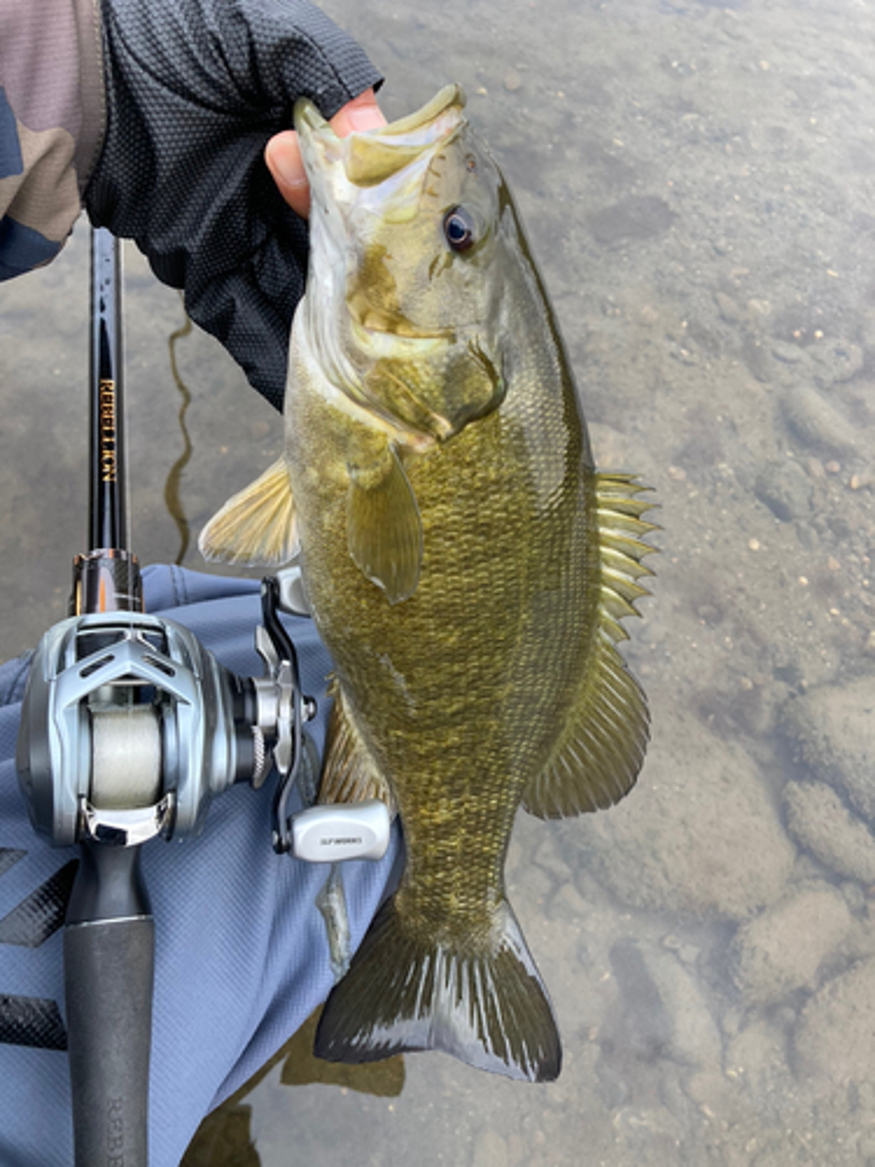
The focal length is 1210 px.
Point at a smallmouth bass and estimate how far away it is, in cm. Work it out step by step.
Location: (446, 570)
Opposite edges: (411, 115), (481, 1067)
Span in the image = sqrt((481 - 411)^2 + (1067 - 115)^2) = 955 px
Actual span: about 33.0 cm
Distance = focal length * actual span / span in the image = 1210 * 33.0 / 955 = 41.8 cm
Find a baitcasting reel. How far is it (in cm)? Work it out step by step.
Location: (171, 734)
Opposite edges: (26, 701), (381, 804)
Span in the image = sqrt((381 - 26)^2 + (804 - 701)^2) = 370 px
Actual span: about 11.5 cm
Distance = focal length * actual span / span in the image = 1210 * 11.5 / 370 = 37.6 cm
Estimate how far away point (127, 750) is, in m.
0.371
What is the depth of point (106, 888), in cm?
38.0
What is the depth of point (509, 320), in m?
0.410
